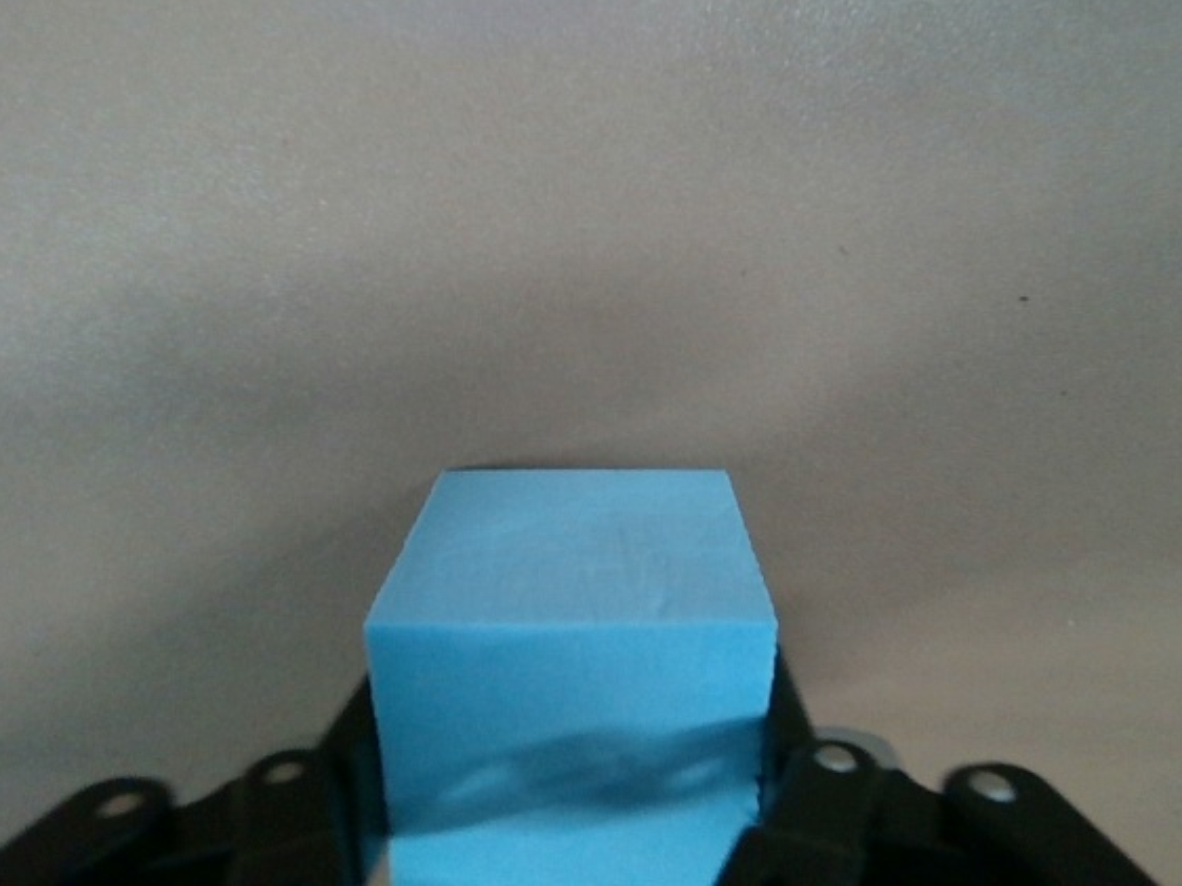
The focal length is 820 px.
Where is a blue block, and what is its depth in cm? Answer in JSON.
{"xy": [573, 623], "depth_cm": 12.0}
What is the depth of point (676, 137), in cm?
15.4
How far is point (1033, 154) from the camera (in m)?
0.156
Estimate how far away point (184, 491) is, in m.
0.171
